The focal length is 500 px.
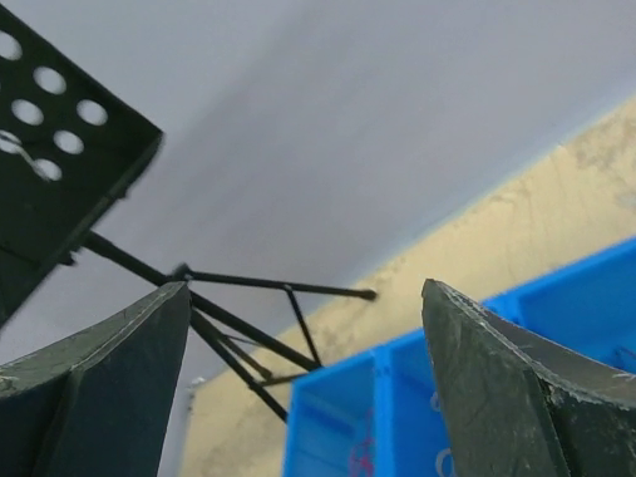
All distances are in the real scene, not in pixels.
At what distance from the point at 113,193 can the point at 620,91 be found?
0.650 metres

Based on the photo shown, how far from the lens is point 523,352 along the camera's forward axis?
9.1 centimetres

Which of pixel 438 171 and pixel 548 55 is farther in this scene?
pixel 438 171

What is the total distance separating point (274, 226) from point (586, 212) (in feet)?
1.513

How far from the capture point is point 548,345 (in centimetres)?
9.6

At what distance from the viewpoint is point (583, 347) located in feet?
1.660

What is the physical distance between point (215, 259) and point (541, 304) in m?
0.571

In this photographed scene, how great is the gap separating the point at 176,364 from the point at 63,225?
0.449 m

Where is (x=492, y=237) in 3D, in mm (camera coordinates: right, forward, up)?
(241, 688, 1)

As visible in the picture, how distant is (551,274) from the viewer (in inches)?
17.85

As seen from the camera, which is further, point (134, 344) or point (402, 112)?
point (402, 112)

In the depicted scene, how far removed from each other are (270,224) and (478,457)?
73.8cm

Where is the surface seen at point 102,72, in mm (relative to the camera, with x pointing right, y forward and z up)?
(-295, 661, 227)

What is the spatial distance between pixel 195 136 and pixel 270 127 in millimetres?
113

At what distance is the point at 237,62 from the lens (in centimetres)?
65.3

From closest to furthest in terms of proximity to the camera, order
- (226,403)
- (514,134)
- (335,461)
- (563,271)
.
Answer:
(563,271) → (335,461) → (514,134) → (226,403)

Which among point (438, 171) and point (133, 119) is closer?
point (133, 119)

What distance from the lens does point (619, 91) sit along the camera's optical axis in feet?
2.164

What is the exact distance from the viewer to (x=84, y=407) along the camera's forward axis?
0.268 ft

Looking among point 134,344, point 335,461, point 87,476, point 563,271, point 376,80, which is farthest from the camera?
point 376,80

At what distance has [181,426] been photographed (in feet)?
3.469

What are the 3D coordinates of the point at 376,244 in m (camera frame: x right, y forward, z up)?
(0.100, 0.849, -0.009)

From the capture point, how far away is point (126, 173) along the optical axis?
477mm
